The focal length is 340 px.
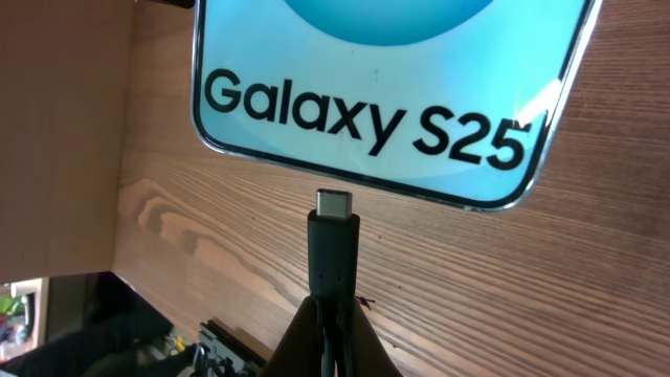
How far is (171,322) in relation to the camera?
0.63 m

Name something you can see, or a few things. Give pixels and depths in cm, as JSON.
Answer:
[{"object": "charger", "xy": [334, 246], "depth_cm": 8.5}]

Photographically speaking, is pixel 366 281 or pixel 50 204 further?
pixel 50 204

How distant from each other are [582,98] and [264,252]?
1.254 feet

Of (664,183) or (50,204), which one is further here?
(50,204)

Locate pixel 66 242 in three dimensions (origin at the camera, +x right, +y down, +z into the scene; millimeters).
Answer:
(-561, 116, 711)

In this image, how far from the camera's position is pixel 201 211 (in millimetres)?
556

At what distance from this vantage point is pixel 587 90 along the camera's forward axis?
0.25 meters

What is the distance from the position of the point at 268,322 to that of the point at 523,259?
1.074ft

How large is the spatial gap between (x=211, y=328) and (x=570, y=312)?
0.46m

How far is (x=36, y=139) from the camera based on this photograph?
64.1 centimetres

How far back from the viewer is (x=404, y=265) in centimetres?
33.6

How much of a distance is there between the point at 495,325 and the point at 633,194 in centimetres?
14.2

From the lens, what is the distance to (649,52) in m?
0.23

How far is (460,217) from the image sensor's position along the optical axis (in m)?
0.30

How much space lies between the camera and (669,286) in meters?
0.22

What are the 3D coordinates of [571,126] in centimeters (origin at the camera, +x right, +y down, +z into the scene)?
(18.1, -4.6, 25.4)

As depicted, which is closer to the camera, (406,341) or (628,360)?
(628,360)
